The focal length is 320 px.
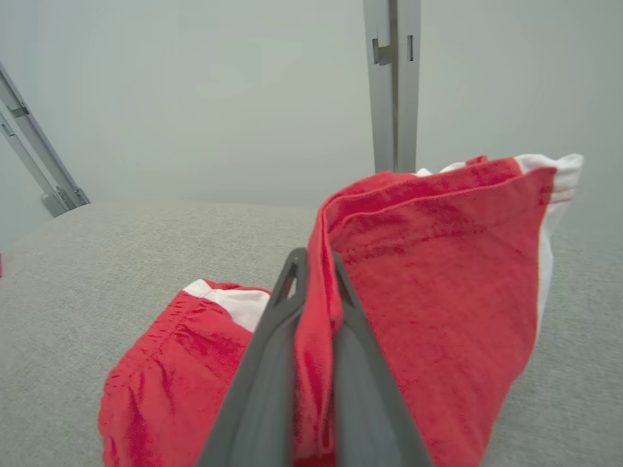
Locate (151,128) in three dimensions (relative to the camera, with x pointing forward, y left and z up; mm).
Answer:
(756, 387, 255)

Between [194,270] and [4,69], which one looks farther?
[4,69]

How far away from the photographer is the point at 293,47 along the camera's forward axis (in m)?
0.537

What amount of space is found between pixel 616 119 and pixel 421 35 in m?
0.297

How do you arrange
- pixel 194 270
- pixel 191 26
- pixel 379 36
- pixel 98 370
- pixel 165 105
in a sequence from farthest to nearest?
pixel 165 105 → pixel 191 26 → pixel 379 36 → pixel 194 270 → pixel 98 370

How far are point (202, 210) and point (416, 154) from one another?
1.259 ft

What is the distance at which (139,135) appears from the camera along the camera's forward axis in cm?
78.3

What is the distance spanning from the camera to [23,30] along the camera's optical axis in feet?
2.293

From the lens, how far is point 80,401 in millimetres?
218

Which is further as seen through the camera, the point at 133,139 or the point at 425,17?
the point at 133,139

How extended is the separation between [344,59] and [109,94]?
0.578 meters

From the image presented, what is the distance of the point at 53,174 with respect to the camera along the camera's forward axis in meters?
0.957

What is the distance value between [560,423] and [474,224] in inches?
5.18

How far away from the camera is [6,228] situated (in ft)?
2.825

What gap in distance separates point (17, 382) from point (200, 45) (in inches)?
23.21

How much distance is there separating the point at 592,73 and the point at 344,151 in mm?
373

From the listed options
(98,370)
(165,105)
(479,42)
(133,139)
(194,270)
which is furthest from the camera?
(133,139)

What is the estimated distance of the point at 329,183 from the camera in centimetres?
67.3

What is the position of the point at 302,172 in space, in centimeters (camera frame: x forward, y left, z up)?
(68.0, 1.9, 12.9)

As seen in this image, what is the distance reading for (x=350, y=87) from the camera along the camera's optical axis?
54.6 centimetres

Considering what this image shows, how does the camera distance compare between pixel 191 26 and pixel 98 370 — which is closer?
pixel 98 370

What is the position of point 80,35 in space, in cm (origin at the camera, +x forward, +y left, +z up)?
(66.4, 50.7, 43.4)

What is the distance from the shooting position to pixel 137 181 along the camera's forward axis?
89.5cm
